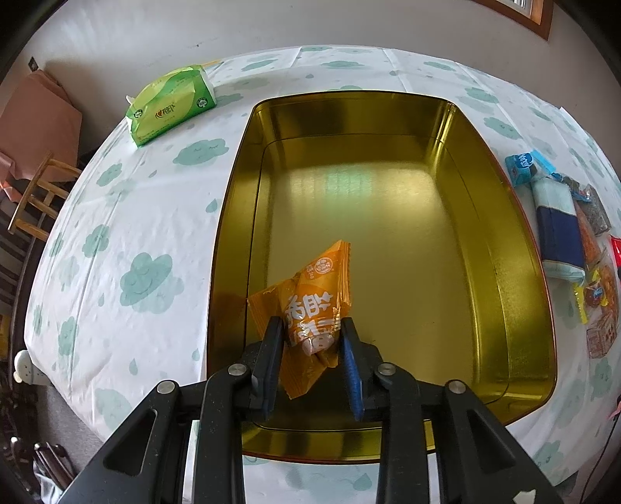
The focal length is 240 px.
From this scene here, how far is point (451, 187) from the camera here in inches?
6.72

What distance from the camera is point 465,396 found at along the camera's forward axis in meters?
0.06

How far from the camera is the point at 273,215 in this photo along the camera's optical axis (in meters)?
0.18

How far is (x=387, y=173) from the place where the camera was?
182mm

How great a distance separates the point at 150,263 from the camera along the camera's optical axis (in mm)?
174

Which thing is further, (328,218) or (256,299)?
(328,218)

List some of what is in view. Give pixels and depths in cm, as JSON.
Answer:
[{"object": "orange snack packet", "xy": [310, 294], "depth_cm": 11.0}, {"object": "cloud-print tablecloth", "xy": [128, 232], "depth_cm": 19.3}]

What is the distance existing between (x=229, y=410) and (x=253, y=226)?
13.0 centimetres

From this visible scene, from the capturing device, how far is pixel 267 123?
178 millimetres

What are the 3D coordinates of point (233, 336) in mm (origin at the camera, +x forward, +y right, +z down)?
(119, -40, 39)

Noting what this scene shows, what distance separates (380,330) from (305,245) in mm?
76

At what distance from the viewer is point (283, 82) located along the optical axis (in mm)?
270

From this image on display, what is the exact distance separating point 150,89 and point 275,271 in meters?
0.34

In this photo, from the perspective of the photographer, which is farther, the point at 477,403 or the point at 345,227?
the point at 345,227

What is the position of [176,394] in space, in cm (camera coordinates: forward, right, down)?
(6.3, -4.5, 4.4)

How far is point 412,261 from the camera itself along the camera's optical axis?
15.1 cm

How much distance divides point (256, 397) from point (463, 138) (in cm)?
22.1

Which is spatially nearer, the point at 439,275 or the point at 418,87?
the point at 439,275
